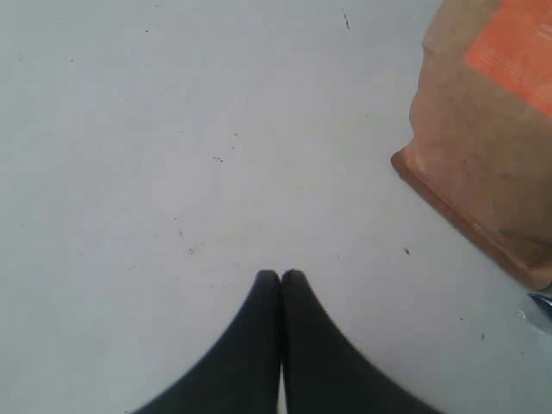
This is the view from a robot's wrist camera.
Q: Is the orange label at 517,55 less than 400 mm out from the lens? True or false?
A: true
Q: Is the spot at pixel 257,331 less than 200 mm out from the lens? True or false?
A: true
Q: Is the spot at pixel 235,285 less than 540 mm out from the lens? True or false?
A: true
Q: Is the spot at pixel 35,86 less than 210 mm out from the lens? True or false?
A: false
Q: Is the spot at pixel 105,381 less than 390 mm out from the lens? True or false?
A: true
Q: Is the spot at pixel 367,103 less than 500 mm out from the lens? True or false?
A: true
